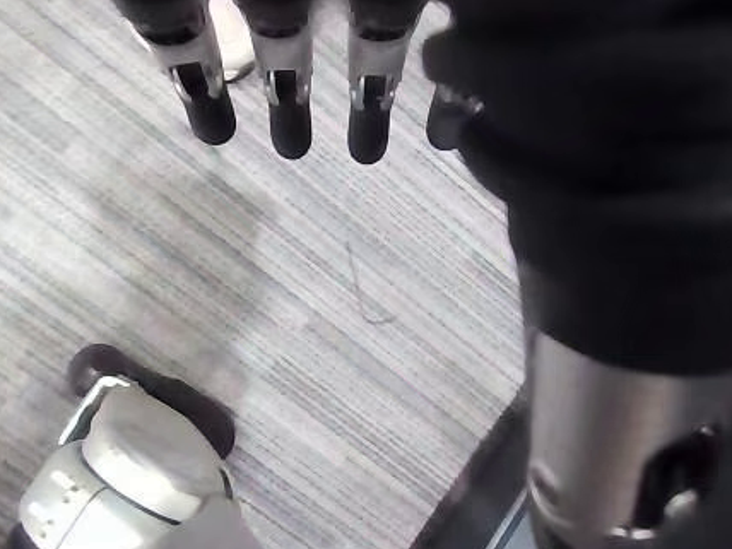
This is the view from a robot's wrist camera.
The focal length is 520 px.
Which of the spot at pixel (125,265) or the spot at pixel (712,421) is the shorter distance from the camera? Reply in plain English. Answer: The spot at pixel (712,421) is nearer the lens.
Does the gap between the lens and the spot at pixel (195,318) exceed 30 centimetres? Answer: Yes.
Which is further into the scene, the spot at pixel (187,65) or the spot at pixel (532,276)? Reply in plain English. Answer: The spot at pixel (187,65) is deeper.
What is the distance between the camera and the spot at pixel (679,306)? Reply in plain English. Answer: 6.8 centimetres.
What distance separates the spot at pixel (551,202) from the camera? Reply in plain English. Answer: Estimated at 6.8 centimetres.
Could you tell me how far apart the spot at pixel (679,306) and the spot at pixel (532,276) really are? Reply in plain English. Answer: Roughly 1.9 centimetres.
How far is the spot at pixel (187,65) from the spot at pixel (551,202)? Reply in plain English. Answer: 11.1 centimetres or so.
